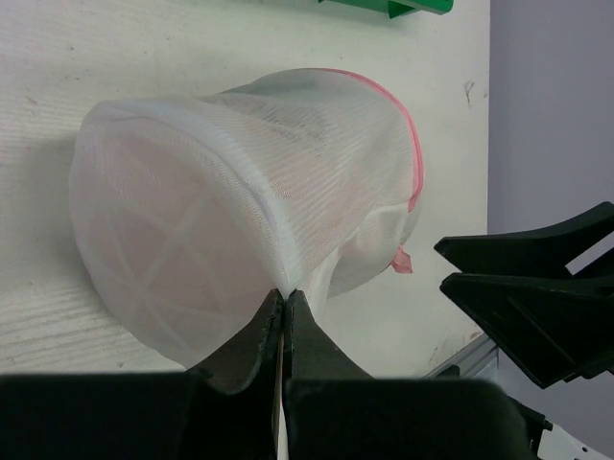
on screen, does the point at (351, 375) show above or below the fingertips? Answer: below
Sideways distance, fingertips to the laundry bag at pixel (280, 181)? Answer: 0.2 inches to the left
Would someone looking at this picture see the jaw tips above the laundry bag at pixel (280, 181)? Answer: no
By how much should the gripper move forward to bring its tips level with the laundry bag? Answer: 1.4 inches
